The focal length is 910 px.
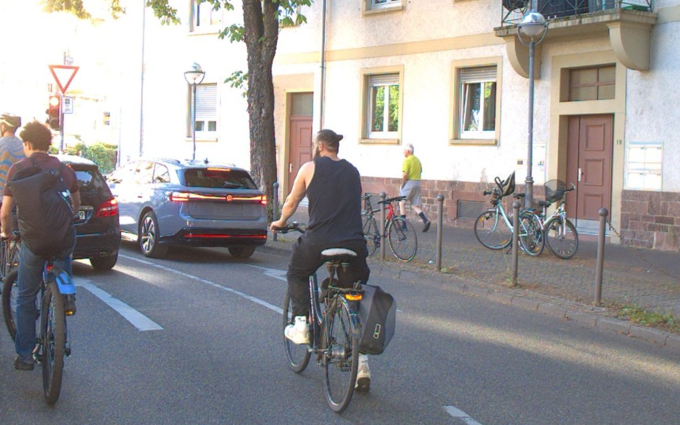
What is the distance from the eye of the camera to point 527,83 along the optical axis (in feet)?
61.5

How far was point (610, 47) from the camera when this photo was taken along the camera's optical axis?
17.1 metres

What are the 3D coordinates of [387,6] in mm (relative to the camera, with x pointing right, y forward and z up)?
(1173, 22326, 4824)

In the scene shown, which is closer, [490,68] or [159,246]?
[159,246]

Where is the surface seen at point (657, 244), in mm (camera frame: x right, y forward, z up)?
(5532, 16182, -523)

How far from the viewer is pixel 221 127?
26.3 meters

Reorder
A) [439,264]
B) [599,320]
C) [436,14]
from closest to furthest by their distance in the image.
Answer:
[599,320], [439,264], [436,14]

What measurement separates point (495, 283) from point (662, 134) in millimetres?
6009

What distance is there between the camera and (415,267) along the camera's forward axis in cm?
1346

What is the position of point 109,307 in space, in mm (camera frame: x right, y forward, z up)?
(-2414, 9562, -947)

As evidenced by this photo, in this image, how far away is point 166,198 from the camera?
14.0 meters

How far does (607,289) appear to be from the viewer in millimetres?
11335

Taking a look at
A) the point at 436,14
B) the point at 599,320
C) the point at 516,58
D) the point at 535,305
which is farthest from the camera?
the point at 436,14

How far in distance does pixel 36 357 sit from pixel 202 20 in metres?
22.3

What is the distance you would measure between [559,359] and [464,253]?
24.7 feet

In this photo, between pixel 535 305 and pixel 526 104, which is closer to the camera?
pixel 535 305

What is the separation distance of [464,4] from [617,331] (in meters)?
12.3

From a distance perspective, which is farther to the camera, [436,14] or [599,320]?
[436,14]

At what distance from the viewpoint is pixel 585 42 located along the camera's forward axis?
17583 mm

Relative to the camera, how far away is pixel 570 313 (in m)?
10.1

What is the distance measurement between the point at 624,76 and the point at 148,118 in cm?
1586

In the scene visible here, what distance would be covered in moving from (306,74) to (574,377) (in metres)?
18.0

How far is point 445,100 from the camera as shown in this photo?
20.7 metres
